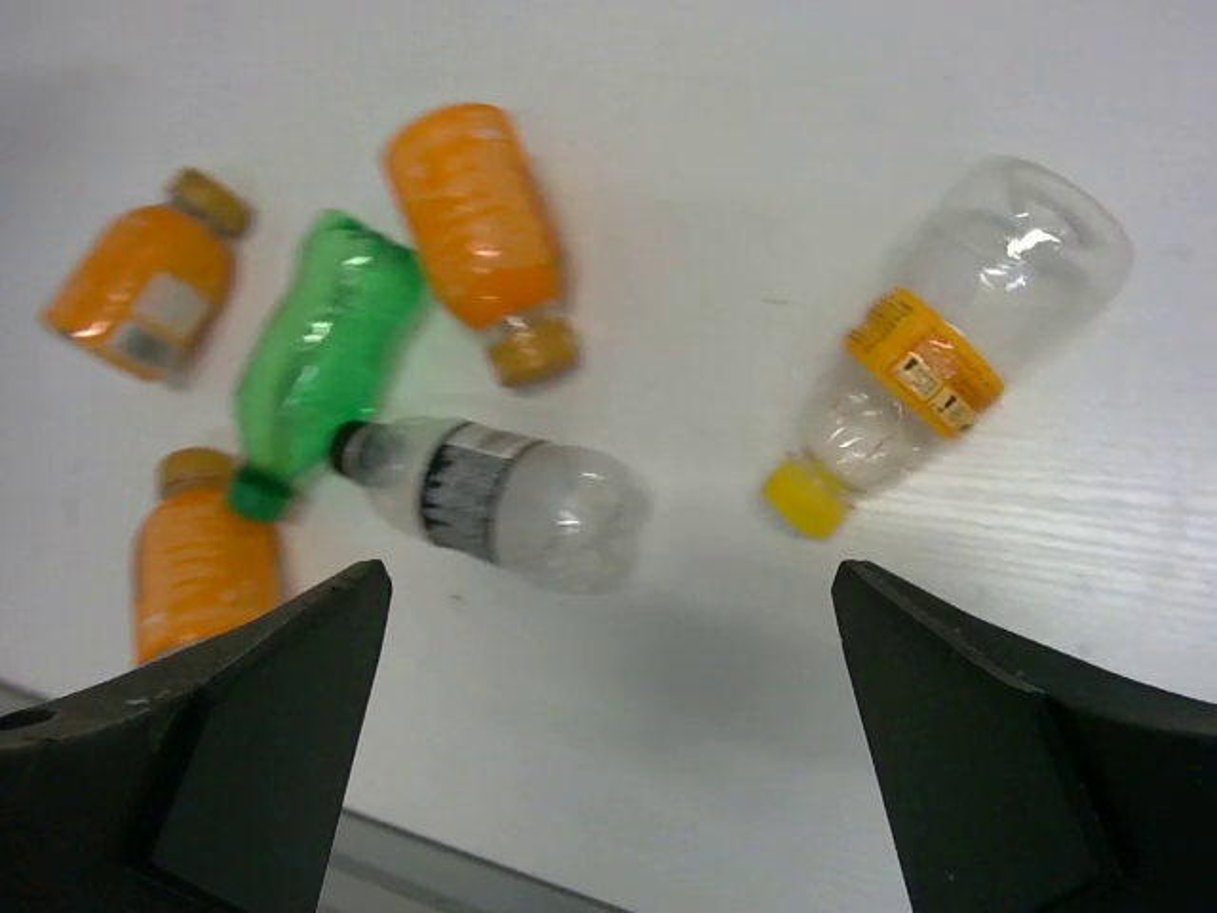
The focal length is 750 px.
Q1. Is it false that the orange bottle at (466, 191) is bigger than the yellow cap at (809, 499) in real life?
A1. No

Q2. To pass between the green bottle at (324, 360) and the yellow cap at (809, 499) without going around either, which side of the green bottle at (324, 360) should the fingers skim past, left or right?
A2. Right

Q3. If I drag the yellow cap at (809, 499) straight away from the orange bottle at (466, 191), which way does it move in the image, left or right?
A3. Right

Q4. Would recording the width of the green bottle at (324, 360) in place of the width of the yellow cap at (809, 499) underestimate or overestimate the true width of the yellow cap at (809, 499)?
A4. Overestimate

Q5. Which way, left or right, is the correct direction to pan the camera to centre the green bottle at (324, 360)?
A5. Left

